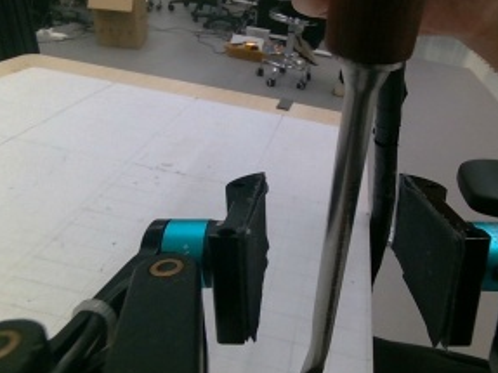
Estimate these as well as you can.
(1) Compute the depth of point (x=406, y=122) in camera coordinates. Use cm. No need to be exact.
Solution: 229 centimetres
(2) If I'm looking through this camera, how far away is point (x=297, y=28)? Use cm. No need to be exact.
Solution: 242 centimetres
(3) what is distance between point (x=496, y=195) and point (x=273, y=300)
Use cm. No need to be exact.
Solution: 23 centimetres
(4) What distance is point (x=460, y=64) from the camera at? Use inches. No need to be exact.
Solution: 147 inches
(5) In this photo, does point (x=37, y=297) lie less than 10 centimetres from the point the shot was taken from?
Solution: No
